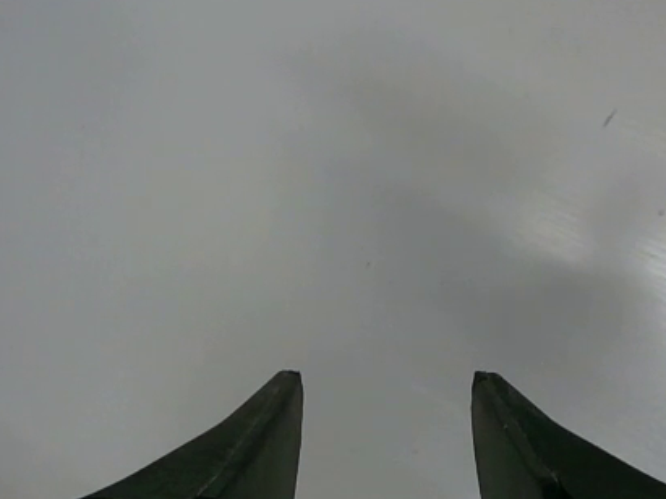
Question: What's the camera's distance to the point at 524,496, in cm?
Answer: About 8.6 centimeters.

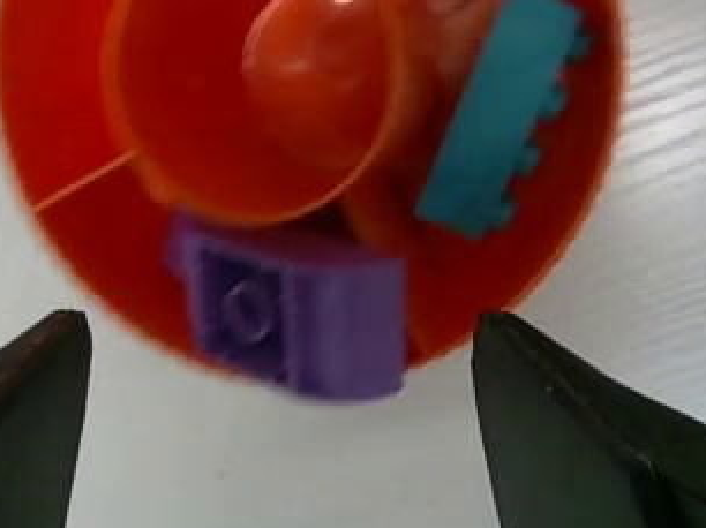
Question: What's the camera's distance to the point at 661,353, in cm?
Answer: About 29.2 centimeters.

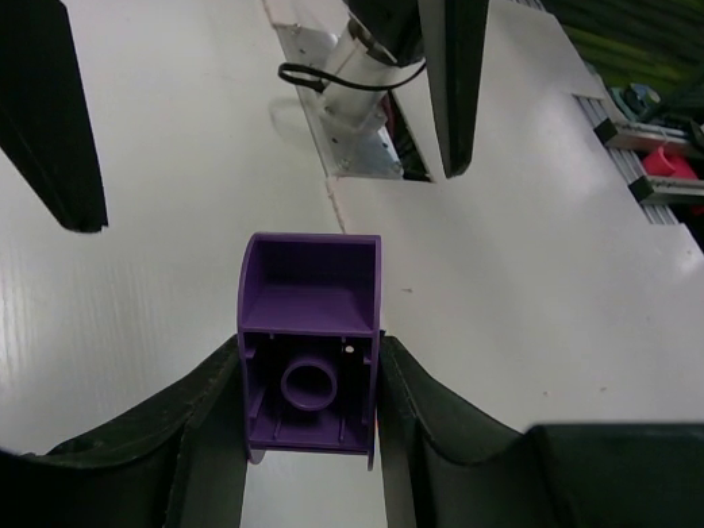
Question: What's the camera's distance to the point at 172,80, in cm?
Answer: About 46.5 centimeters.

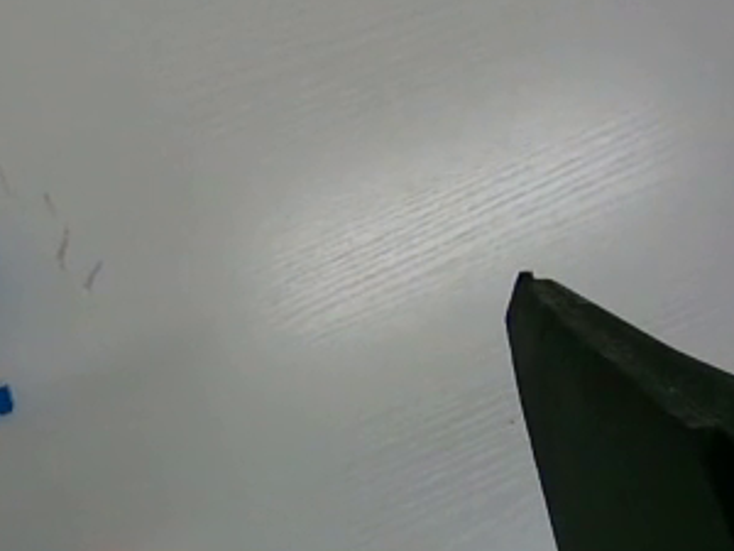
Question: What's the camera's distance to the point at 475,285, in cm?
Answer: About 44.4 centimeters.

